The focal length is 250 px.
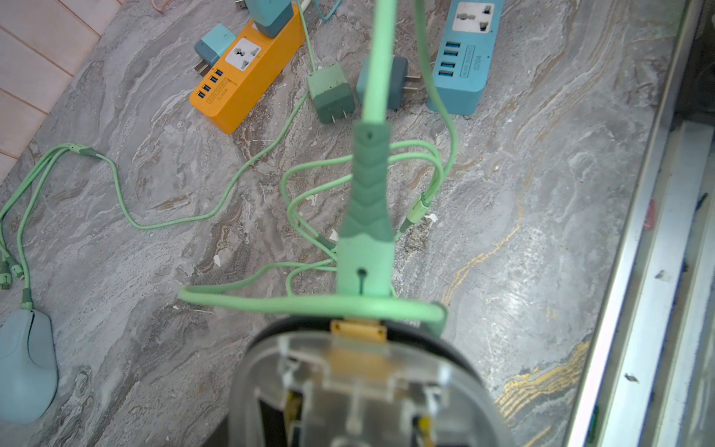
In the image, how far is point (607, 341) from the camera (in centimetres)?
18.8

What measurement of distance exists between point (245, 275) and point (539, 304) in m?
0.264

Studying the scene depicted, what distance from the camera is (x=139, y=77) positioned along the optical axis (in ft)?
1.140

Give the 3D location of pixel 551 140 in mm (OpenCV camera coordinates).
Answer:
(185, -76, 231)

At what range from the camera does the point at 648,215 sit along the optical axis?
0.206 metres

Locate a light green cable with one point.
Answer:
[373,77]

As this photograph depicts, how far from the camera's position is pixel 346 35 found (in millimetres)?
302

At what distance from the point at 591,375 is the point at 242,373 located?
0.813 ft

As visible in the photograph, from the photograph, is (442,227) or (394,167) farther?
(394,167)

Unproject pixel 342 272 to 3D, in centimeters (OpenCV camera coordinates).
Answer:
(-0.3, 1.2, 7.3)

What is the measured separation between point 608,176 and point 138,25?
0.611 m

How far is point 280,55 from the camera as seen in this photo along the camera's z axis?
294 millimetres

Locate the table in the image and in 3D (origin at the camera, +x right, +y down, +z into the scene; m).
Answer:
[134, 328], at (-0.224, 0.097, 0.259)

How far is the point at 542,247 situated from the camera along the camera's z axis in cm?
21.2

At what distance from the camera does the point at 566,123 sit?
9.15 inches

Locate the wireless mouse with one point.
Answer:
(360, 379)

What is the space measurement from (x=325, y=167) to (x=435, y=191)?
0.376 ft

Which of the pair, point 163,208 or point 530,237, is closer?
point 530,237

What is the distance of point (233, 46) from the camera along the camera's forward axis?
0.942 feet

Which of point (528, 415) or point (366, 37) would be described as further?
point (366, 37)
